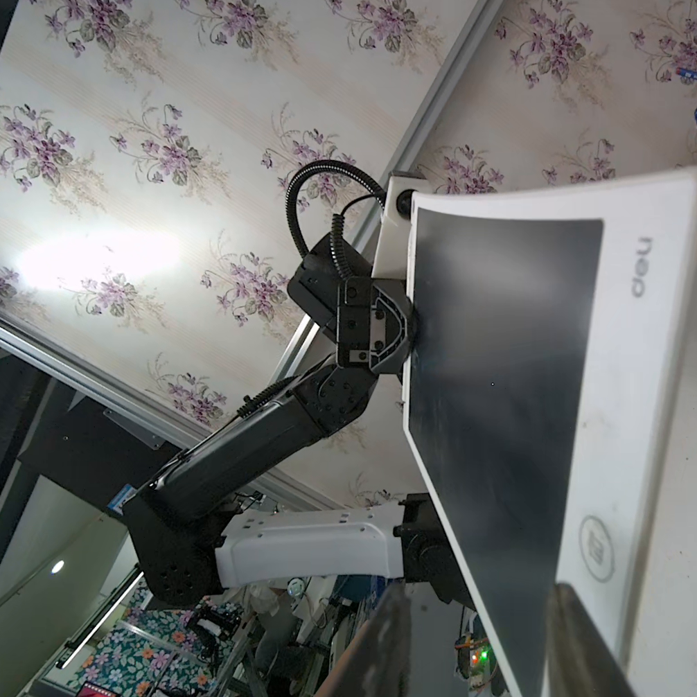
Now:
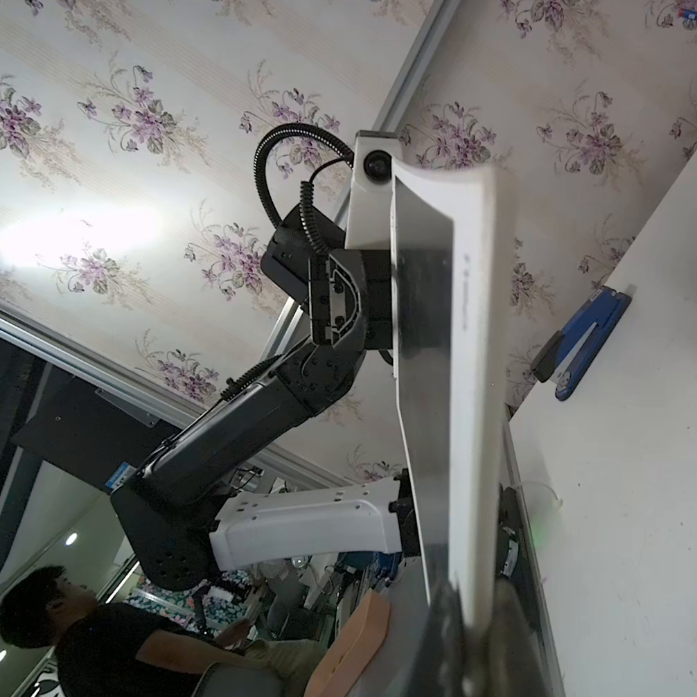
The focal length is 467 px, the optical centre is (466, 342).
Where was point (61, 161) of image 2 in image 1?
[89, 190]
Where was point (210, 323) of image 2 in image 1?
[222, 348]
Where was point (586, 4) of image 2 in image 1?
[590, 59]
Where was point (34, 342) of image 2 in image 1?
[48, 361]
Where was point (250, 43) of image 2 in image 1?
[275, 87]
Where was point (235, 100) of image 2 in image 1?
[258, 138]
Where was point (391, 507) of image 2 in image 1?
[396, 531]
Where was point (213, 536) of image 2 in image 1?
[218, 552]
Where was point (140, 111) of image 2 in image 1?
[168, 146]
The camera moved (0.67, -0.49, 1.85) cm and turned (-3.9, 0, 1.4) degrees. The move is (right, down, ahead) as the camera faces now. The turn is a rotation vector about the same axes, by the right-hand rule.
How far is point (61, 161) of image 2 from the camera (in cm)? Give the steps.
Same point in image 1: (89, 190)
Lens distortion: small, but non-square pixels can throw off triangulation
Depth ≈ 65.6 cm
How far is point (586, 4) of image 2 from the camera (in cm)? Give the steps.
Same point in image 1: (590, 59)
Lens distortion: small, but non-square pixels can throw off triangulation
Depth ≈ 64.3 cm
